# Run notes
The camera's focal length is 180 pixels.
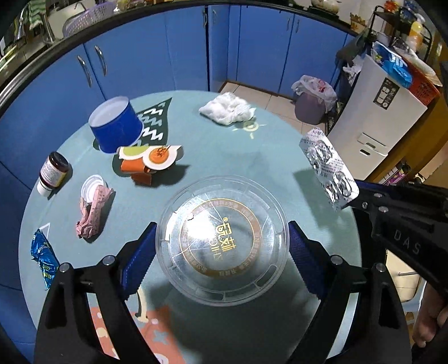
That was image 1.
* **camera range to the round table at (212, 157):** 21.9 cm
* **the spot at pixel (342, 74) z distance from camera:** 83.2 cm
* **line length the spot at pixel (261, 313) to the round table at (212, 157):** 18.7 cm
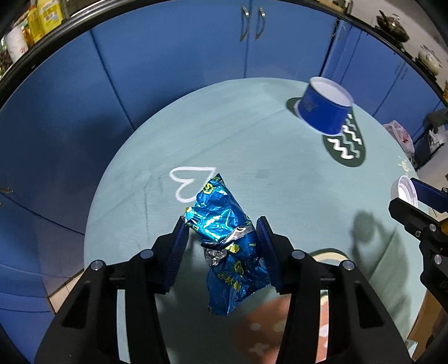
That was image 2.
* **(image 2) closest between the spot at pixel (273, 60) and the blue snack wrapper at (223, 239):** the blue snack wrapper at (223, 239)
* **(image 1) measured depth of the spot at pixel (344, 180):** 11.8 cm
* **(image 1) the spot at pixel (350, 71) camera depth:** 65.9 cm
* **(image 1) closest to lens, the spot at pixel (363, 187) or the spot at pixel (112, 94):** the spot at pixel (363, 187)
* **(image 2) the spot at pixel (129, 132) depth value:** 36.3 cm
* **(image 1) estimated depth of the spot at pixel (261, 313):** 12.8 cm
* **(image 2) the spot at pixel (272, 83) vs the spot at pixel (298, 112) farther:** the spot at pixel (272, 83)
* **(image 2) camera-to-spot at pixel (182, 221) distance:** 11.0 cm
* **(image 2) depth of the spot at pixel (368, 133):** 22.1 cm
